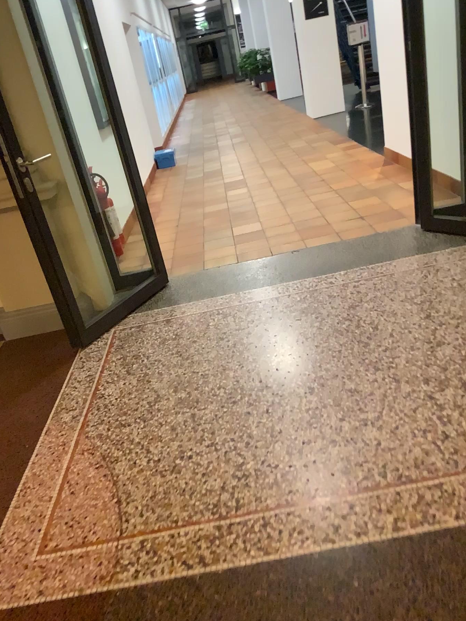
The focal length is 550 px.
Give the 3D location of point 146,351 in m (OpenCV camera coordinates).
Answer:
(-0.46, 0.22, 2.94)

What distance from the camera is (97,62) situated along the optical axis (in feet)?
11.2

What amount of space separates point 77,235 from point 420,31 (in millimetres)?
2400

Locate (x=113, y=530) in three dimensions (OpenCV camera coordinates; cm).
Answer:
(-39, 72, 182)

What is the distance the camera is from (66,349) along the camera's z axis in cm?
318

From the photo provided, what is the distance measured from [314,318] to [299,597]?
63.3 inches

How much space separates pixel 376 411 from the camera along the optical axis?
2.11 meters

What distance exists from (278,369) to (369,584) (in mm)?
1148

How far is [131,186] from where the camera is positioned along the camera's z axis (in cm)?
341

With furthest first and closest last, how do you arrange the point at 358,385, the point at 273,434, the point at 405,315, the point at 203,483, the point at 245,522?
the point at 405,315, the point at 358,385, the point at 273,434, the point at 203,483, the point at 245,522

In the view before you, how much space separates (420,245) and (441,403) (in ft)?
5.53

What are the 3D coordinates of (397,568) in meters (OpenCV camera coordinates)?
(0.44, 0.70, 1.49)

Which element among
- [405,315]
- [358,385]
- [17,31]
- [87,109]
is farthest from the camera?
[87,109]

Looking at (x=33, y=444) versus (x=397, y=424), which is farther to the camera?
(x=33, y=444)

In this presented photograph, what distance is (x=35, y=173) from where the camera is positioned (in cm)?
316

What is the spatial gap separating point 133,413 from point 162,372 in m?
0.34

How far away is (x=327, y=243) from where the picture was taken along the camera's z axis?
12.7ft

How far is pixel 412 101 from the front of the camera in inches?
135

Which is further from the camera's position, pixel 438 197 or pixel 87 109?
pixel 87 109

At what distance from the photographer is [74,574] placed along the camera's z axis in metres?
1.69

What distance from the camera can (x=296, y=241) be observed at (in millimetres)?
4029

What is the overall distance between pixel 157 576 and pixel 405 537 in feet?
2.39

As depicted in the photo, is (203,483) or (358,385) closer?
(203,483)
